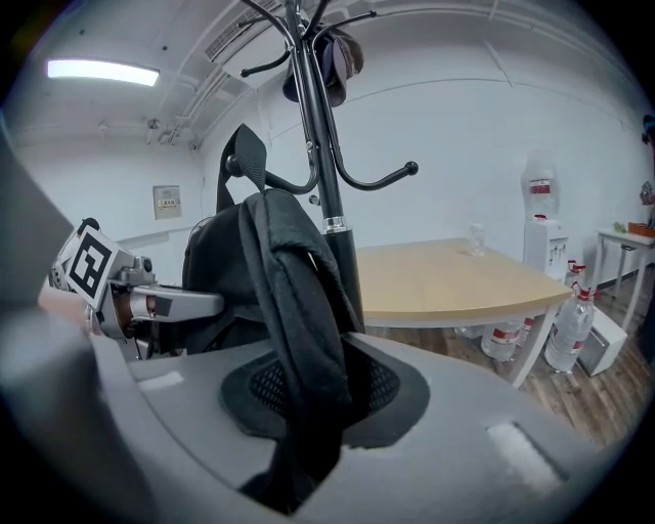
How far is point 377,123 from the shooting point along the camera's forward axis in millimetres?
1013

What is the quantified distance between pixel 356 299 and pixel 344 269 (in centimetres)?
5.2

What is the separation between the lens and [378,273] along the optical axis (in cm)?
65.1

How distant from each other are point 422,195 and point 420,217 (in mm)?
167

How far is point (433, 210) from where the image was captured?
102.1cm

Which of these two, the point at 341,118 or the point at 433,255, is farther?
the point at 341,118

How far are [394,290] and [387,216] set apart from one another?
877mm

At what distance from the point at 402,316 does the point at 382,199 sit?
105.3cm

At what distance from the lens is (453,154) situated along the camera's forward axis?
0.836 meters

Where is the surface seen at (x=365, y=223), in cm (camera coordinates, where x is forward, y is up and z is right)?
(128.0, 27.6, 32.6)

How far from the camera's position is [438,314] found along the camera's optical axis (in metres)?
0.316

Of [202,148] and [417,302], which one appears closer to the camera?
[417,302]

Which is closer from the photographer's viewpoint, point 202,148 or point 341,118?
point 341,118

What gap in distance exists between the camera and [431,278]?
1.588 feet

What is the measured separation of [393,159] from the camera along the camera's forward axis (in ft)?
3.446

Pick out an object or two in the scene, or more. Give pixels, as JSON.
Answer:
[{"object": "dark hat", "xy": [332, 61]}]

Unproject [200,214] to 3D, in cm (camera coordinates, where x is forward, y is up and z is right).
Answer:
(217.7, 71.7, -220.3)

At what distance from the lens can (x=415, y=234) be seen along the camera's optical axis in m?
1.127
